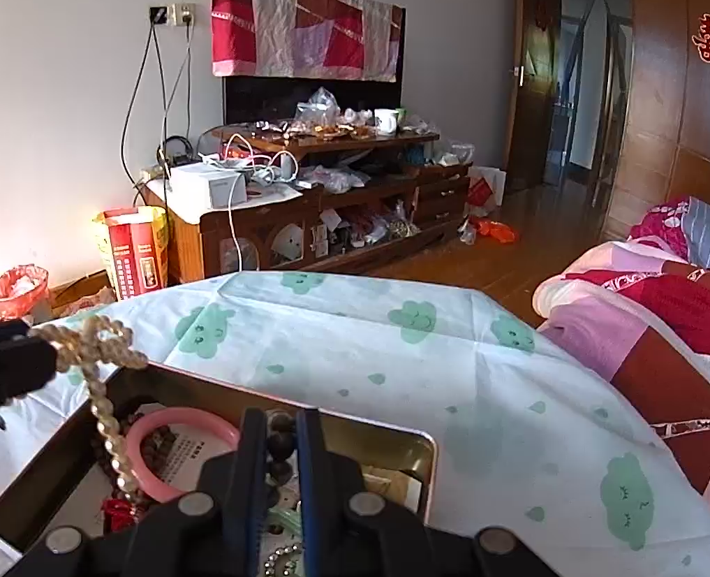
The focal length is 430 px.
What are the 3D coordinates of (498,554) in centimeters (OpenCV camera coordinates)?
(2.9, 4.7, 6.4)

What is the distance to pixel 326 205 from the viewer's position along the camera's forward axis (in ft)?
4.746

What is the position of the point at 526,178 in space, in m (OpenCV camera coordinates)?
(1.466, -0.916, 3.316)

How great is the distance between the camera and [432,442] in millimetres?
214

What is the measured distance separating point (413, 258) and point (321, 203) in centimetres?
62.9

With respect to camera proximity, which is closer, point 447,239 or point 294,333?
point 294,333

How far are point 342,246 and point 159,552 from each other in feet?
5.238

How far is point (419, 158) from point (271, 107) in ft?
2.193

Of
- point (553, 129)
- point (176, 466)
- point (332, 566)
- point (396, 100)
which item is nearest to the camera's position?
point (332, 566)

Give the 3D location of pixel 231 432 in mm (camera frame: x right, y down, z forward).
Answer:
(-74, 88, 243)

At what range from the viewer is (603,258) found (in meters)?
0.860

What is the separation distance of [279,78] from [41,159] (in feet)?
2.920

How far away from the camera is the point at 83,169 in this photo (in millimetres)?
1197

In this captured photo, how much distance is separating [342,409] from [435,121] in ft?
7.495

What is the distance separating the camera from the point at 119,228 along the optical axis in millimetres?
1180

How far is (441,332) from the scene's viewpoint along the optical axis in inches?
14.30

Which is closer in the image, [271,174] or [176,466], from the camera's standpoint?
[176,466]

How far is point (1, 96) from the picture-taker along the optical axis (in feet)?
2.921

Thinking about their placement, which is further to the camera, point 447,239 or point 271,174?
point 447,239

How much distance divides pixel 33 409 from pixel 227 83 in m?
1.347

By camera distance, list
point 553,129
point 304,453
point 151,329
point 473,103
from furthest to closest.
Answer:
1. point 553,129
2. point 473,103
3. point 151,329
4. point 304,453

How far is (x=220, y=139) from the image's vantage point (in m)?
1.440

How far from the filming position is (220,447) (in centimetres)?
24.3
